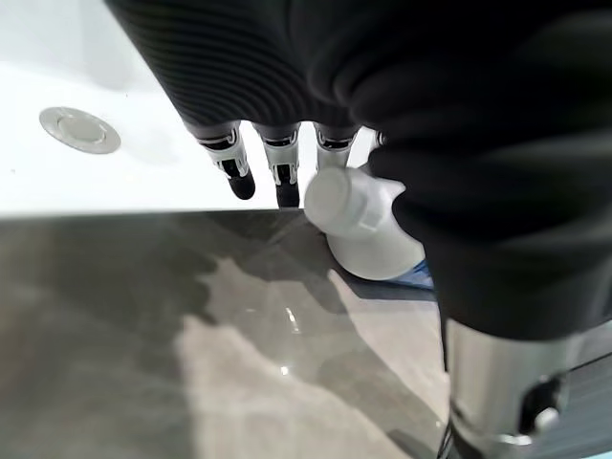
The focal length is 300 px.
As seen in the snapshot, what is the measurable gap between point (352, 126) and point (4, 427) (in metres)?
0.151

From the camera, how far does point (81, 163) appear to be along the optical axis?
23.4 cm

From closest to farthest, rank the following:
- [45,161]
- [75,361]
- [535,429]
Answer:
[535,429] → [75,361] → [45,161]

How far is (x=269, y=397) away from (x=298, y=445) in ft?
0.078

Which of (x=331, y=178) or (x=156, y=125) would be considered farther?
(x=156, y=125)

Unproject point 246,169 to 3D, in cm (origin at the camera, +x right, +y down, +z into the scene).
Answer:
(-3.2, -4.0, 15.1)

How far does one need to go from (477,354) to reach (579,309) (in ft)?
0.071

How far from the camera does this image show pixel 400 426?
0.161 metres

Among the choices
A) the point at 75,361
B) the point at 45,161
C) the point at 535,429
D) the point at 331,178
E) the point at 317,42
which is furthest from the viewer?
the point at 45,161

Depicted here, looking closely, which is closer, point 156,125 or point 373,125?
point 373,125

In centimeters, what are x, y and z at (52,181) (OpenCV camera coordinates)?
(-17.5, -4.6, 20.4)

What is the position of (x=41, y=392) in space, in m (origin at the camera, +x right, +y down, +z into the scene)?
(-0.088, 0.047, 0.098)

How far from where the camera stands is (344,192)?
14.5 centimetres

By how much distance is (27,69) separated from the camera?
9.49 inches

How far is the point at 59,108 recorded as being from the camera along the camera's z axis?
0.851ft

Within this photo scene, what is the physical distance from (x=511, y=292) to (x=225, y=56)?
0.250ft

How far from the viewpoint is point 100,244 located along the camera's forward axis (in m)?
0.138

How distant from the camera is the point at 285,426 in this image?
135mm

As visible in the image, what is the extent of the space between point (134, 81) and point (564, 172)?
375mm

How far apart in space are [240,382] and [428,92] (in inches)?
5.19

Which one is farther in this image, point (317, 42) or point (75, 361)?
point (75, 361)

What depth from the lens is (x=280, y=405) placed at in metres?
0.139

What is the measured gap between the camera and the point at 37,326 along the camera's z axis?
10.9 centimetres
